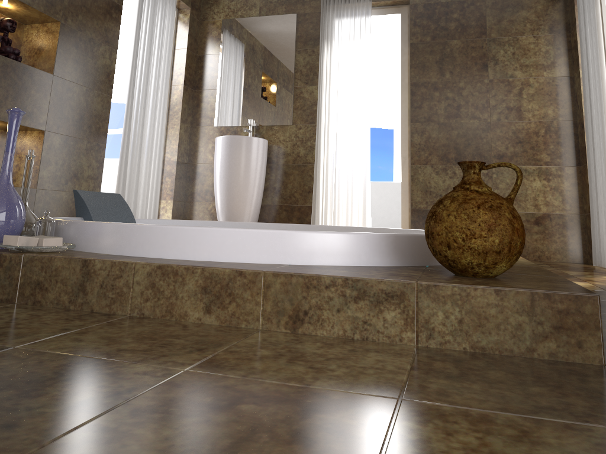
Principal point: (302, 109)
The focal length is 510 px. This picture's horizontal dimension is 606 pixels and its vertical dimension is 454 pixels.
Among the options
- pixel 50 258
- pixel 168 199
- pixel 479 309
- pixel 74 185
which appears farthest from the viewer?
pixel 168 199

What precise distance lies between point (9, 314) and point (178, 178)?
139 inches

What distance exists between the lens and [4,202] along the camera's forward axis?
1.44 m

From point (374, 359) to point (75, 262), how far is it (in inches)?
31.2

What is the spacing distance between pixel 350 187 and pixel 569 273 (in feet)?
6.07

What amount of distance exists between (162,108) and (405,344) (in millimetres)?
3646

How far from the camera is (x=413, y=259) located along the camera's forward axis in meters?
1.43

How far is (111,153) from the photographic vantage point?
4.73 m

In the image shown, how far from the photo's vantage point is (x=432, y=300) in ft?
3.39

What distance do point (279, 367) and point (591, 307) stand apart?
591mm

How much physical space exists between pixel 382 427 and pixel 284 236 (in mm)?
741

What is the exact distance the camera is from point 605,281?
2500 millimetres

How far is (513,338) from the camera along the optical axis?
38.5 inches

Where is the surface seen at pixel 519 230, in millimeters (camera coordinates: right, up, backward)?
(489, -272, -1152)

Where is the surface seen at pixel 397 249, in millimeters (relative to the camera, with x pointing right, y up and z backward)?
(262, -388, -1413)

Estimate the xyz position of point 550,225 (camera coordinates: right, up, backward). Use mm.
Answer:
(1866, -877, -3863)

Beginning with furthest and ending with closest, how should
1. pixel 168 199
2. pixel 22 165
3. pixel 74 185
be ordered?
pixel 168 199
pixel 74 185
pixel 22 165

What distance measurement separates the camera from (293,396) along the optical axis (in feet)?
2.30

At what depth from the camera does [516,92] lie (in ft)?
13.6

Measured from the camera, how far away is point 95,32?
3623mm

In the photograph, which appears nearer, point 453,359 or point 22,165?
point 453,359

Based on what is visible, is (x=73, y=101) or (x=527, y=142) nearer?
(x=73, y=101)
